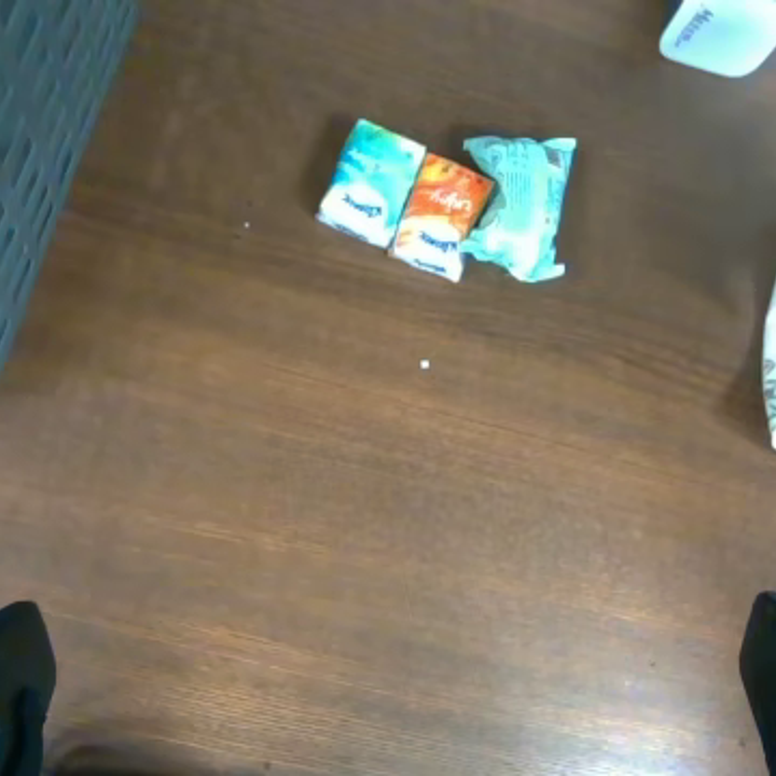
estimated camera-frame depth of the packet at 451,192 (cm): 46.9
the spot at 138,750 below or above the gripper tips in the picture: below
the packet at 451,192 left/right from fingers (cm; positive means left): -3.2
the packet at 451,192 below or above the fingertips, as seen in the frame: above
